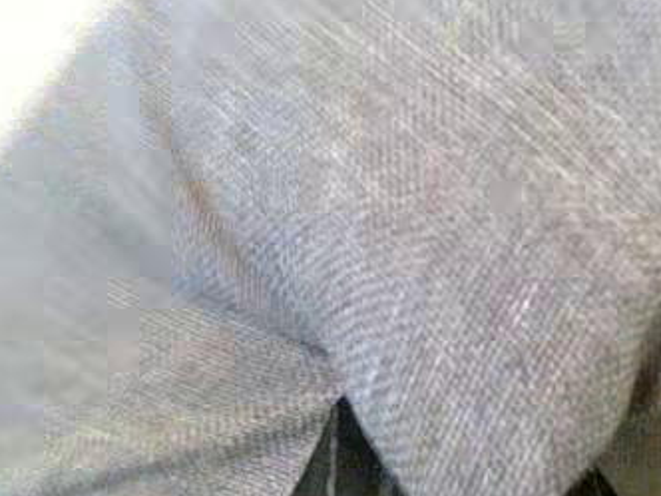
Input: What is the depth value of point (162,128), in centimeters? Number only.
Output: 12.5
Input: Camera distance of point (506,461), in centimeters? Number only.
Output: 6.6
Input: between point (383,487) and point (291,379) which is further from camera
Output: point (291,379)
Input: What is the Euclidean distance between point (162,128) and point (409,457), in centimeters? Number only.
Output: 7.5
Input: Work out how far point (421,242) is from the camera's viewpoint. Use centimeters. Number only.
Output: 7.2
